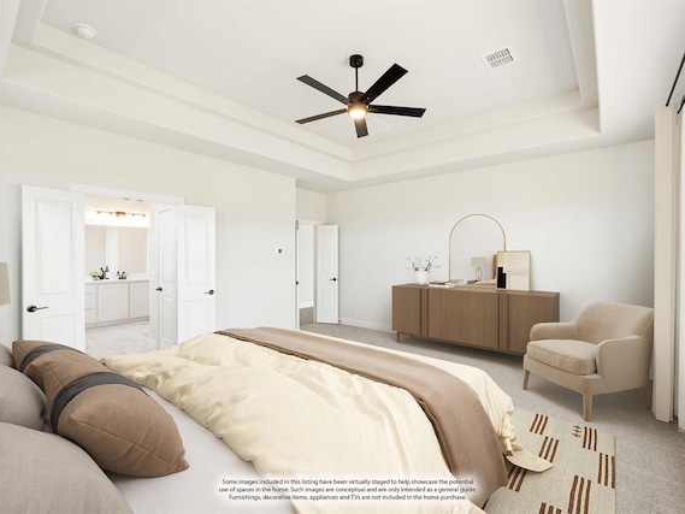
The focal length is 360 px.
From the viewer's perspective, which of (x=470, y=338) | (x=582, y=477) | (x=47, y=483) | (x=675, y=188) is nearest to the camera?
(x=47, y=483)

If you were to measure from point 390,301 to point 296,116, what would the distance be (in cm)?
333

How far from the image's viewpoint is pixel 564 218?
4454 mm

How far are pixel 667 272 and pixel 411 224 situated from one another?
3452mm

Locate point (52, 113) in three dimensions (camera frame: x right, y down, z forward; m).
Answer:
(-2.69, -1.33, 3.39)

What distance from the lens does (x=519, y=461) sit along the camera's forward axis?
2129 mm

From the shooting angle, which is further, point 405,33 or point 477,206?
point 477,206

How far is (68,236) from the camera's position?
11.3 ft

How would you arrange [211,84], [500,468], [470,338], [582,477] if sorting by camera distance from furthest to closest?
1. [470,338]
2. [211,84]
3. [582,477]
4. [500,468]

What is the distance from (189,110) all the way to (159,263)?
2296mm

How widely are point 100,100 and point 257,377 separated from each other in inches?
123

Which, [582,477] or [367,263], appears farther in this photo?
[367,263]

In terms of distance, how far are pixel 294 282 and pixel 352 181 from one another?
1.91 meters

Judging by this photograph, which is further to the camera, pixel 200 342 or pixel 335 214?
pixel 335 214

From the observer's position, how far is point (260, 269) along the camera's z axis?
5.39 meters

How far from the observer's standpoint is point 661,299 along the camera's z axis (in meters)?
2.81

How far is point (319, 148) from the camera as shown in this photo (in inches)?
204

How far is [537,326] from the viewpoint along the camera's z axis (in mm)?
3613

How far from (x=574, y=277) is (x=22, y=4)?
18.5 feet

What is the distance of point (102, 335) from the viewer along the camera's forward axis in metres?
6.01

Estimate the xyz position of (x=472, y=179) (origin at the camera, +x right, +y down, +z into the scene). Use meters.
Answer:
(1.88, -1.11, 5.18)

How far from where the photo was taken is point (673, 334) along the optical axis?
2806mm

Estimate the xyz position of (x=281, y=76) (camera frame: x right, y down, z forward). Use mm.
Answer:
(-594, -1751, 3507)
